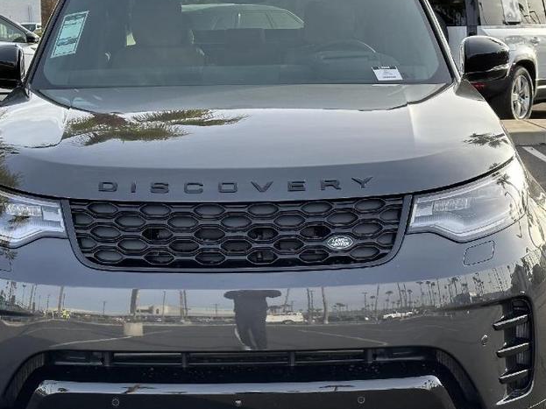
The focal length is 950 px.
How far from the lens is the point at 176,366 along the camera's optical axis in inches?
95.6

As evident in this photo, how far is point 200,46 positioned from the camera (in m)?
3.88

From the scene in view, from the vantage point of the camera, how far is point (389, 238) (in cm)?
251

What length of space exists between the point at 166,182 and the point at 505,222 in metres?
0.94

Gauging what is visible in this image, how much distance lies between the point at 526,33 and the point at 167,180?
11.0 meters

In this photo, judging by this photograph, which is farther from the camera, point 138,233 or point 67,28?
point 67,28

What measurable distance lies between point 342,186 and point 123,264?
61 centimetres

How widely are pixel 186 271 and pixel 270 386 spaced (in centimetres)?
36

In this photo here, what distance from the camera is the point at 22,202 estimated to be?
2581mm

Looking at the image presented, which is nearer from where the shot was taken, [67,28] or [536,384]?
[536,384]

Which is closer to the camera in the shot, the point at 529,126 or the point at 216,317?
the point at 216,317

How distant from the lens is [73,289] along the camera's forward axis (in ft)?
7.92

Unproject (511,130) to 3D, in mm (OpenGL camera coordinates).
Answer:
(2641, 826, -10649)

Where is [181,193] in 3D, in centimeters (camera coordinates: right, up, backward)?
(-24, 3, -249)

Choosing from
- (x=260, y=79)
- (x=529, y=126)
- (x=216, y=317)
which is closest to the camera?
(x=216, y=317)

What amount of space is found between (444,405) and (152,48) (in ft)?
6.71

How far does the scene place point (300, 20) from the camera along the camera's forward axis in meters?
4.03

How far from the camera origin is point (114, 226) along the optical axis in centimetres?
249

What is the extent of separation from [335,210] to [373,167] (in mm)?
168

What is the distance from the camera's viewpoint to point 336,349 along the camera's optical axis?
7.90 feet

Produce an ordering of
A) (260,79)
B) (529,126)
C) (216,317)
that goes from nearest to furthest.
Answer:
(216,317) < (260,79) < (529,126)

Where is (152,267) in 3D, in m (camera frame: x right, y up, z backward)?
(-0.31, -0.16, -2.46)

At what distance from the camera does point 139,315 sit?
238cm
